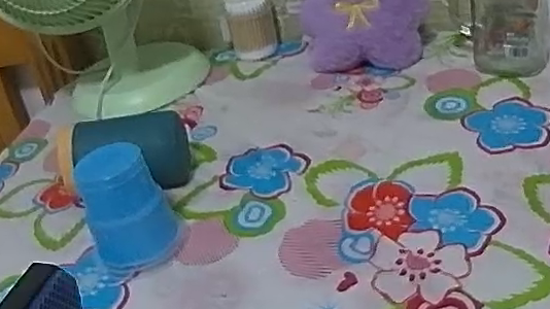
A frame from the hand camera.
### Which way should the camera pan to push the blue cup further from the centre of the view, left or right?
Right.

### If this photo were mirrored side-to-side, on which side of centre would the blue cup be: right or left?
Right.

